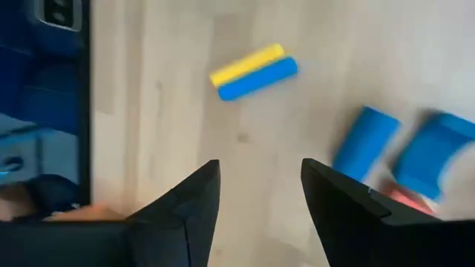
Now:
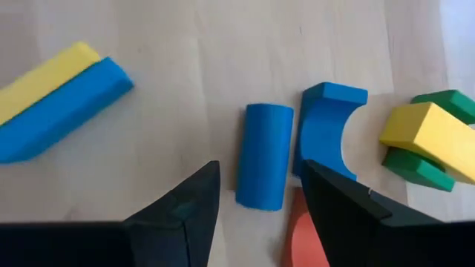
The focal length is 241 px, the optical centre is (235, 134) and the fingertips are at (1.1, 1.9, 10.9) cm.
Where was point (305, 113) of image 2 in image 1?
[422, 131]
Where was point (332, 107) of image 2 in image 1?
[446, 134]
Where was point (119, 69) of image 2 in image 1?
[294, 63]
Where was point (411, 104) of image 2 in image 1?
out of view
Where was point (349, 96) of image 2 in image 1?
[465, 131]
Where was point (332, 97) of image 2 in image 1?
[448, 126]
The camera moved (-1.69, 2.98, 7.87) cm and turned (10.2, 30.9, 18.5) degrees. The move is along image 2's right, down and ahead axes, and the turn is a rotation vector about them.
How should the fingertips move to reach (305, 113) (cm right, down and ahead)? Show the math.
Match in image 1: (422, 131)
Lens distortion: small
Corrected for the turn = (422, 131) rotated by (-10.2, -30.9, -18.5) degrees = (264, 142)
Disparity in x = 264 − 305 = -41 px
Pixels from centre = 264 − 235 = 29 px
Depth = (focal length × move right − pixels from centre × move ahead) ÷ disparity = (241 × (-1.69) − 29 × 7.87) ÷ (-41) = (-407.29 − 228.23) ÷ (-41) = -635.52 ÷ (-41) = 15.5 cm
Right of the camera = (x − centre x) × depth ÷ focal length = (305 − 235) × 15.5 ÷ 241 = 4.5 cm
Down from the camera = (y − centre y) × depth ÷ focal length = (113 − 134) × 15.5 ÷ 241 = -1.4 cm
From the fingertips = (right, down, depth) − fingertips = (4.5, -1.4, 15.5) − (1.1, 1.9, 10.9) = (3.4, -3.3, 4.6) cm
Between the fingers? no
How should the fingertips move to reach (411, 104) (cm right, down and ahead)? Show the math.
Match in image 1: out of view, so can't triangulate
Depth ≈ 16.6 cm
Right of the camera ≈ 12.3 cm
Down from the camera ≈ -2.1 cm
From the fingertips = (right, down, depth) − fingertips = (12.3, -2.1, 16.6) − (1.1, 1.9, 10.9) = (11.2, -4.0, 5.7) cm
Between the fingers? no
